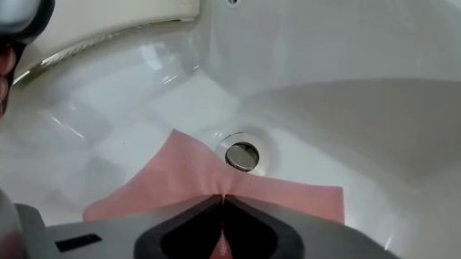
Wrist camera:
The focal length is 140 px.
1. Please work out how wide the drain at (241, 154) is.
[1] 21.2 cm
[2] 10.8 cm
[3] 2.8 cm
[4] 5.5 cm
4
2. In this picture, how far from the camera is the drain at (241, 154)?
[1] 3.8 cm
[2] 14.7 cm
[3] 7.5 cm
2
